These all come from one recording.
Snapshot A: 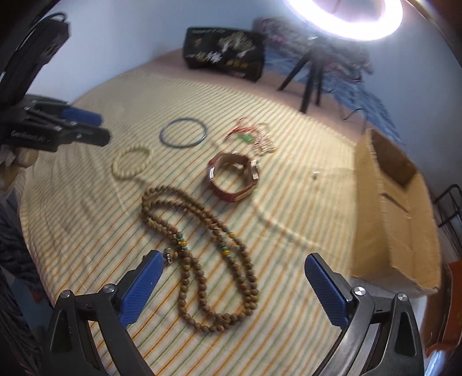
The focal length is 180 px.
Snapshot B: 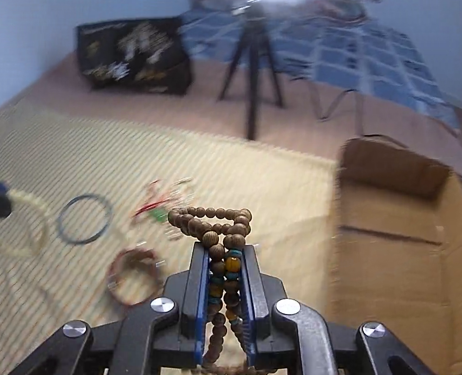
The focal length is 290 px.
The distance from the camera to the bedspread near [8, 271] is 242 mm.
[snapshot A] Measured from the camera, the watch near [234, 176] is 209 mm away.
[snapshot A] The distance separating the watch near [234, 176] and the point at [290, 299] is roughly 149 mm.
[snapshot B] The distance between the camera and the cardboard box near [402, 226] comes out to 298 mm.
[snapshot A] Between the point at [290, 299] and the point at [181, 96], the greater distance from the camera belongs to the point at [181, 96].
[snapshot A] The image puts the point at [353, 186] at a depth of 229 mm.
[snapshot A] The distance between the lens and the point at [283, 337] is 124 mm.
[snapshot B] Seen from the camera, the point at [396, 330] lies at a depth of 214 mm.
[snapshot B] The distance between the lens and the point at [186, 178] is 352 mm.
